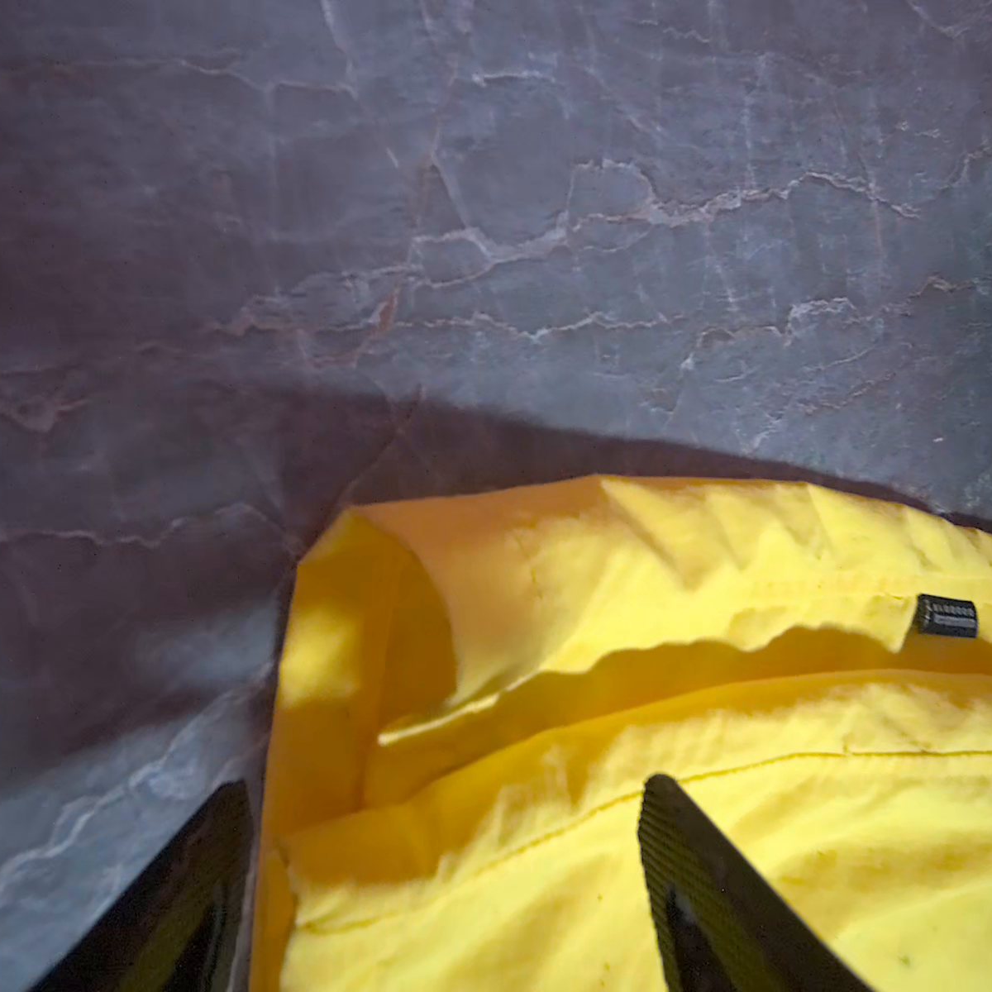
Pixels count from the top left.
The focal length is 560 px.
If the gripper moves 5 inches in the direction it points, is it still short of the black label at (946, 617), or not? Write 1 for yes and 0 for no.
0

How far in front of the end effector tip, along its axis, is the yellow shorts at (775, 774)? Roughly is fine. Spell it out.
two inches

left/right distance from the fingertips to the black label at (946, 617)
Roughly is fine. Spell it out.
right by eight inches

